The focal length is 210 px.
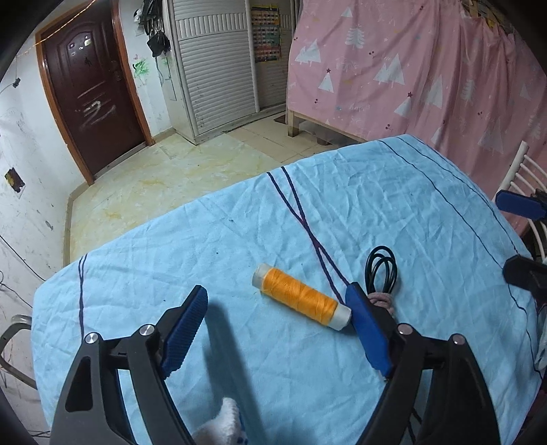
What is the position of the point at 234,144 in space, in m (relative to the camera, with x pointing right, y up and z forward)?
(-0.359, 0.782, 1.707)

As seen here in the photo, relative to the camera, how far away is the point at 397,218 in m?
0.158

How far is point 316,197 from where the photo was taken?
173 mm

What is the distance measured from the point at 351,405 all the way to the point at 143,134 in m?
2.566

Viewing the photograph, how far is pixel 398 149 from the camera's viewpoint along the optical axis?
225 mm

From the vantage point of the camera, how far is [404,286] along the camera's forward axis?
0.398 ft

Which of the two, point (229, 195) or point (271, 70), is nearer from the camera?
point (229, 195)

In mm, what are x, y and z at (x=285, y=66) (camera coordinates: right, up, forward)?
(115, 1847, 1790)

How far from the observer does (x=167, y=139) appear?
1935 millimetres

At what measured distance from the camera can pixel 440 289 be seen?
0.379ft

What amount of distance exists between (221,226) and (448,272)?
185mm

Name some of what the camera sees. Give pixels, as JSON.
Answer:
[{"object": "orange thread spool", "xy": [301, 296]}]

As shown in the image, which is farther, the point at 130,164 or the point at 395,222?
the point at 130,164

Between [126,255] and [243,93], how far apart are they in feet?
6.868

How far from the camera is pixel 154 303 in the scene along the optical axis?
12.0 centimetres

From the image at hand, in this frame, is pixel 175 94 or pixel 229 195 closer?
pixel 229 195

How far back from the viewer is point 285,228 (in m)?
0.155

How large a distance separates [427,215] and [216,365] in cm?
20.8
